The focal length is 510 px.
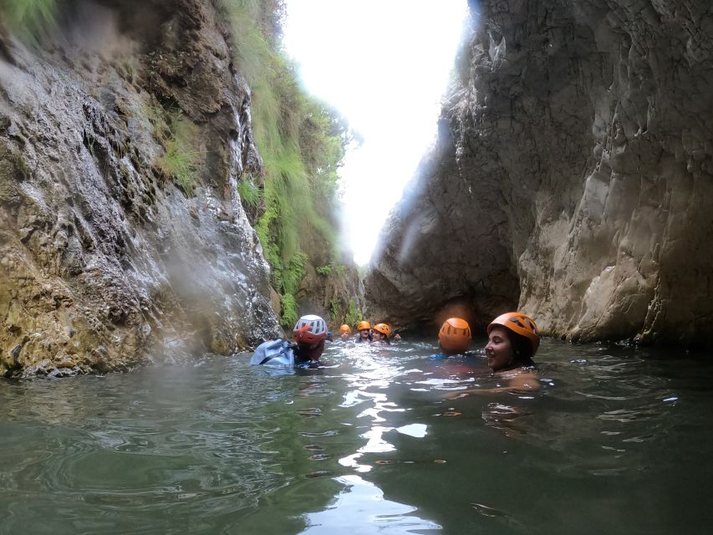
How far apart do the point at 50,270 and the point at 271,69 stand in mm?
11880

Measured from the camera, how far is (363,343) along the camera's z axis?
10.8m

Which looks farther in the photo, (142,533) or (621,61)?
(621,61)

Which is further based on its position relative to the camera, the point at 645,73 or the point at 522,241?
the point at 522,241

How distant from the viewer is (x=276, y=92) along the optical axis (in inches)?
638

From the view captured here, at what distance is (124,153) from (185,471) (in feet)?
19.8

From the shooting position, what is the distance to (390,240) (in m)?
13.9

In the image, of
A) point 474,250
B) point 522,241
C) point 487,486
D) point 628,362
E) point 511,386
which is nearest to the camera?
point 487,486

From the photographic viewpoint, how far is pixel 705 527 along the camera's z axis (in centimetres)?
129

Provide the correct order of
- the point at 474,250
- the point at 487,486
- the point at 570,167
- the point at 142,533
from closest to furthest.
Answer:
the point at 142,533, the point at 487,486, the point at 570,167, the point at 474,250

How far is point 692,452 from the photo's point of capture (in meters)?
1.91

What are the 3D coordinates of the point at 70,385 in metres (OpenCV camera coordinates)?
(-2.17, 0.90, 3.84)

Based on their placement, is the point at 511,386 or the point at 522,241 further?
the point at 522,241

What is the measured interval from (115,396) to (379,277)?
1189 centimetres

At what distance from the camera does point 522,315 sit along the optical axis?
181 inches

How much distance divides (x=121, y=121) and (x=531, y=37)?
594 cm

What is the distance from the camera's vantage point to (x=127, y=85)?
7.91 metres

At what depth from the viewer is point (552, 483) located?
162 centimetres

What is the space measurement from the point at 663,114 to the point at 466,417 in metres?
4.08

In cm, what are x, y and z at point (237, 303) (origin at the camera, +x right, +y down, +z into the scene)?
(-195, 60, 833)

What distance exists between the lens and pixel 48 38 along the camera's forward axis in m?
6.53

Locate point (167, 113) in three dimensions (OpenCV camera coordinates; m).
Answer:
(-3.23, -2.64, 8.66)

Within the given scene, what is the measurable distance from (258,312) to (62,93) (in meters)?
4.41
